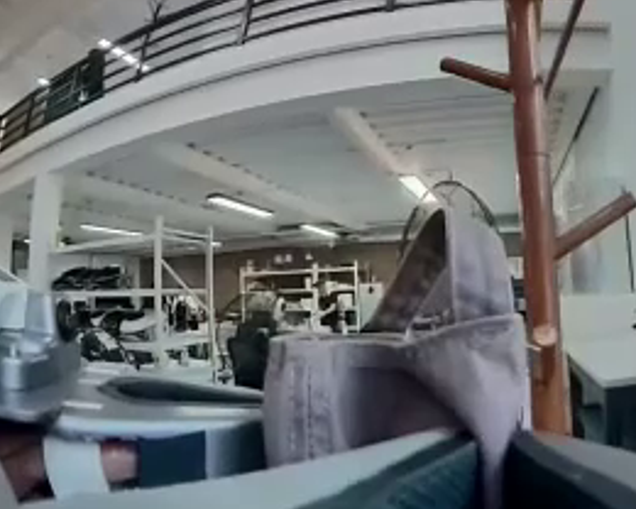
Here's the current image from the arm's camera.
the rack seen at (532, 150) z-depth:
27.9 cm
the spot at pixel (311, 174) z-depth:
437.5 cm
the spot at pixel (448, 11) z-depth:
193.1 cm
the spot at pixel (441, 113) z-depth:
292.2 cm
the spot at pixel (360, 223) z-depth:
424.3 cm
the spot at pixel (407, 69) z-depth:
207.3 cm
